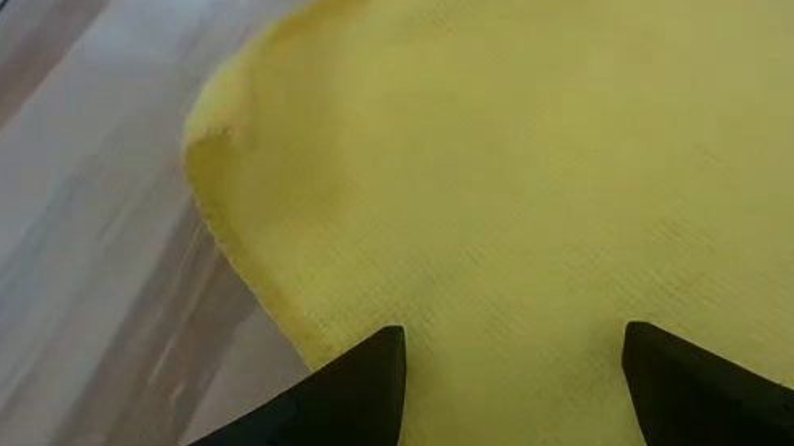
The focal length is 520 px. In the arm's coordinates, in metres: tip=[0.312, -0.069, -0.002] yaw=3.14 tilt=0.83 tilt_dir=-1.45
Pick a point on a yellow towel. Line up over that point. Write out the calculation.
Yellow towel: pixel (529, 153)
Going straight down, the gripper lands at: (514, 359)
Gap right in the image ≈ 0.007 m
Gap up in the image ≈ 0.055 m
Image right, in the arm's axes = (cos(yaw), sin(yaw)) = (cos(3.14), sin(3.14)) = (-1.000, 0.002)
Image up, in the arm's axes = (-sin(yaw), cos(yaw)) = (-0.002, -1.000)
Move = gap right × image right + gap up × image up = 0.007 × (-1.000, 0.002) + 0.055 × (-0.002, -1.000) = (-0.007, -0.055) m
Target = tip + move = (0.312, -0.069) + (-0.007, -0.055) = (0.305, -0.124) m
Length of the move = √((-0.007)² + (-0.055)²) = 0.055 m
Already lined up (within 0.02 m)? 0.055 ≥ 0.02, so no
